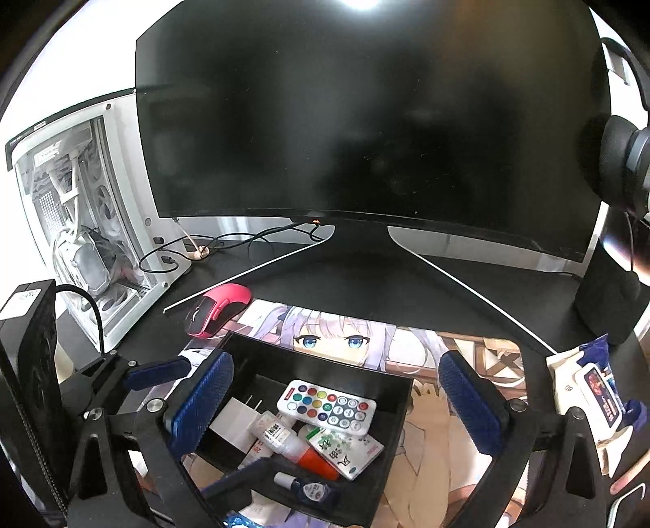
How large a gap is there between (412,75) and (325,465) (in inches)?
12.88

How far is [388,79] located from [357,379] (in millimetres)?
251

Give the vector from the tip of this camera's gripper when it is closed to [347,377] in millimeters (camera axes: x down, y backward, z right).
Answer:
(41, -66, 8)

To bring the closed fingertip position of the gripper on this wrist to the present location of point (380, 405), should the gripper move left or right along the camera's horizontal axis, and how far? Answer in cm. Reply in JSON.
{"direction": "right", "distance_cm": 4.0}

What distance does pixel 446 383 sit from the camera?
101mm

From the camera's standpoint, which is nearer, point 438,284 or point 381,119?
point 381,119

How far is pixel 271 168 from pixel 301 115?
0.219 ft

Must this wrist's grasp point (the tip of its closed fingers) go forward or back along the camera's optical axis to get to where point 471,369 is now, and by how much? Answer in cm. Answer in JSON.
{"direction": "back", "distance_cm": 4.1}

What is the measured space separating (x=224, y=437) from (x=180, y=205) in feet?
1.047

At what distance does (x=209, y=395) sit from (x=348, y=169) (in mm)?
209

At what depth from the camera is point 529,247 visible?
0.192m

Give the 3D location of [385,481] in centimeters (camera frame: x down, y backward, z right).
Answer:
(11.8, -11.0, 2.9)

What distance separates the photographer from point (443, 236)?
411 millimetres

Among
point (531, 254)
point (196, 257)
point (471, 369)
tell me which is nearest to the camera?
point (471, 369)

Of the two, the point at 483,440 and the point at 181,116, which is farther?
the point at 181,116

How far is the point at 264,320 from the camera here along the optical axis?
0.339 meters

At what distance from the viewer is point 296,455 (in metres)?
0.167

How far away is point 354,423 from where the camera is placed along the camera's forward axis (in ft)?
0.609

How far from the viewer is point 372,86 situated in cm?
15.9

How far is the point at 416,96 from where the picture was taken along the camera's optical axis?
6.08 inches

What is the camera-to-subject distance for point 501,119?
0.453ft

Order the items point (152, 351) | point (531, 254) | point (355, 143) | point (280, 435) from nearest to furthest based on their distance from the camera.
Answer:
point (280, 435), point (355, 143), point (152, 351), point (531, 254)

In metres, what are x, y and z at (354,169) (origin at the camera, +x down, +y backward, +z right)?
(-0.104, -0.213, 0.017)

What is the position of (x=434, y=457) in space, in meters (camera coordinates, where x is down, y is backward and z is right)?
(0.157, -0.170, 0.088)

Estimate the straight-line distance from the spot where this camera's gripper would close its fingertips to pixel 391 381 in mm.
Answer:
74

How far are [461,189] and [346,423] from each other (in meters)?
0.225

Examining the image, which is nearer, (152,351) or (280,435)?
(280,435)
